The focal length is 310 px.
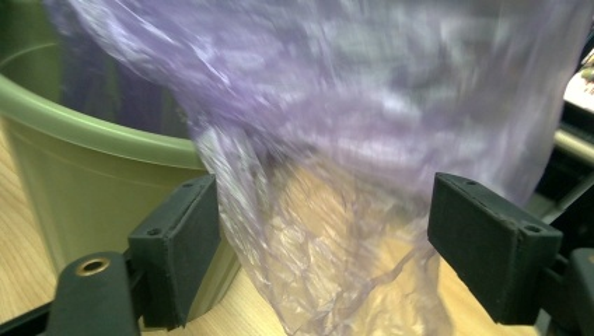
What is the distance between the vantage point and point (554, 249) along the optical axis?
66mm

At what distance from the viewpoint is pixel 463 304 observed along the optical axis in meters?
0.39

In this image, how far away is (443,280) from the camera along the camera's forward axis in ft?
1.37

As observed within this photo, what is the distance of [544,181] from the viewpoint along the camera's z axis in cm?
172.8

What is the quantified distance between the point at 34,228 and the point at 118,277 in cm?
30.3

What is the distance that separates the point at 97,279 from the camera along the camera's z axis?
56 millimetres

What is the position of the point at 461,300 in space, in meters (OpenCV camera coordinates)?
(0.217, 0.174, 0.397)

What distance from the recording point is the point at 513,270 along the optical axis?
0.224 ft

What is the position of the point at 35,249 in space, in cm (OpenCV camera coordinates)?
(-22.6, 7.1, 26.2)

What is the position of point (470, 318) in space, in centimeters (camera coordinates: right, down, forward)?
(21.7, 18.8, 37.7)

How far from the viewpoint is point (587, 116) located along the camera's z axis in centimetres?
147.5

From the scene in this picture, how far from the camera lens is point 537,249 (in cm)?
6.6

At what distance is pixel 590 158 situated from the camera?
1155 mm
